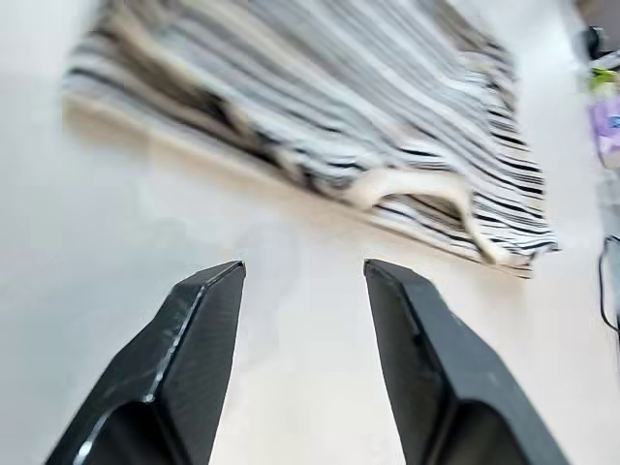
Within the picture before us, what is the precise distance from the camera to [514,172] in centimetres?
31.0

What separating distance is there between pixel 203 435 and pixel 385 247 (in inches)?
5.95

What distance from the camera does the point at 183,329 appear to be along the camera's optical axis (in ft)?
0.198

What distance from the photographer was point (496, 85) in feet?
1.064

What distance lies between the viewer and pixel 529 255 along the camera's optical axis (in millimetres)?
277

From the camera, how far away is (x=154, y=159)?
0.407 ft

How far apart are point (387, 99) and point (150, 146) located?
16.1 centimetres

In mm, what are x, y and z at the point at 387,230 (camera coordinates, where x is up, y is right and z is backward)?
(12, 53, -195)

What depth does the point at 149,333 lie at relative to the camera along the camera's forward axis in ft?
0.199

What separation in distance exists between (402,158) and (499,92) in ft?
0.741

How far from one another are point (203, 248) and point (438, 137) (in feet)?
0.670

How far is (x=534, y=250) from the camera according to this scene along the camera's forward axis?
11.25 inches

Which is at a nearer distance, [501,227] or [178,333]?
[178,333]

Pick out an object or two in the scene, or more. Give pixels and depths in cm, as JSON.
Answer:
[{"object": "shirt", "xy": [329, 126], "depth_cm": 17.0}]

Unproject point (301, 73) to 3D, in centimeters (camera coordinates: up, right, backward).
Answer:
(9.7, -0.3, -16.3)

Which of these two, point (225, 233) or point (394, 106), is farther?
point (394, 106)

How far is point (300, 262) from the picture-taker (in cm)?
15.3

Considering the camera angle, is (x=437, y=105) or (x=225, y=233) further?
(x=437, y=105)
